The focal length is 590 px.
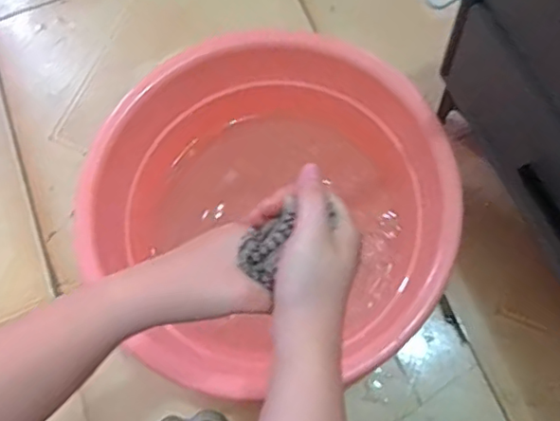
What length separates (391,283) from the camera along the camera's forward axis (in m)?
0.776

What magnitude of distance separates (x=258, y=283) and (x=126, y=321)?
3.50 inches

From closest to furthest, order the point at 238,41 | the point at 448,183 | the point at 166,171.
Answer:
the point at 448,183
the point at 238,41
the point at 166,171

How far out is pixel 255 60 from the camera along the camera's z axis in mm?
748

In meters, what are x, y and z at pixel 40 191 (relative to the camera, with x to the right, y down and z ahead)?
(-0.353, -0.029, 0.893)

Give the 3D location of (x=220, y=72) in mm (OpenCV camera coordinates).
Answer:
(-76, -177, 756)

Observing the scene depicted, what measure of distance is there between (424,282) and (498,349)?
0.202 meters

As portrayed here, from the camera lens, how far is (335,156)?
0.852 meters

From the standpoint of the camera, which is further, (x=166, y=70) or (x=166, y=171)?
(x=166, y=171)

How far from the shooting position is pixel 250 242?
1.340 ft

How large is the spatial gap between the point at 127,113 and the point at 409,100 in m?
0.350

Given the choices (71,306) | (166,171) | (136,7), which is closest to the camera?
(71,306)

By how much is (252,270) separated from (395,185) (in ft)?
1.515

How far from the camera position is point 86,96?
92.5cm

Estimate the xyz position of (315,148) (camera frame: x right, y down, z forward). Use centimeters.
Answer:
(5.2, -9.1, 86.0)

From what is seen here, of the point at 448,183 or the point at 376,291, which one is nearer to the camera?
the point at 448,183

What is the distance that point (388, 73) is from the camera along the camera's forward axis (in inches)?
28.13

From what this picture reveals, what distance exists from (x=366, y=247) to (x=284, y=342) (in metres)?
0.467

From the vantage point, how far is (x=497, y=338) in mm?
779

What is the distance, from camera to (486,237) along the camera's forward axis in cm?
80.7

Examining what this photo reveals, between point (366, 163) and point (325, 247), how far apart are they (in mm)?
495

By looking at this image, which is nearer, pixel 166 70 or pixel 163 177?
pixel 166 70

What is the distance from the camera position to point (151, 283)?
39.7 cm
